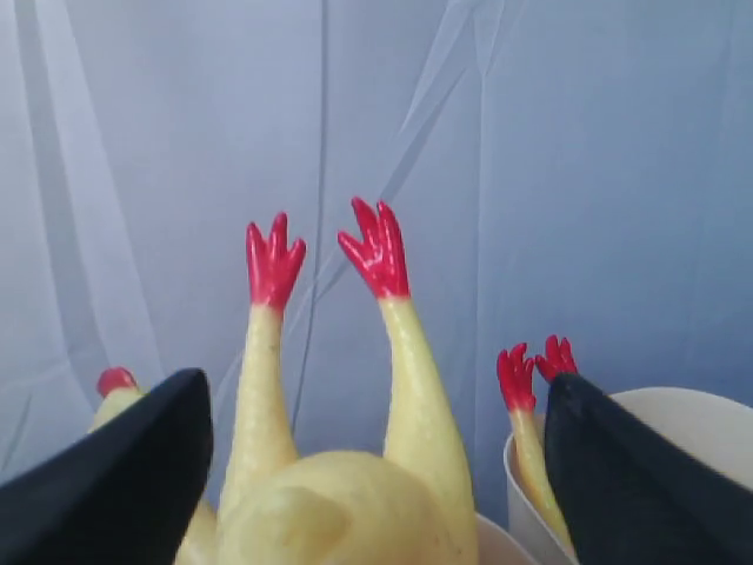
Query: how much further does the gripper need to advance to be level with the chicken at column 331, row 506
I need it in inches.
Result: 0.9 in
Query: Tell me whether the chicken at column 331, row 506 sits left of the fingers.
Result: yes
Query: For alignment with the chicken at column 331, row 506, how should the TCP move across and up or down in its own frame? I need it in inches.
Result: 0.5 in left and 1.9 in down
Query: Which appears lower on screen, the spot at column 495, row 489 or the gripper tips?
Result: the spot at column 495, row 489
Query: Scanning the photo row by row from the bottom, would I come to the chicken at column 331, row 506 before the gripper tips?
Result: yes
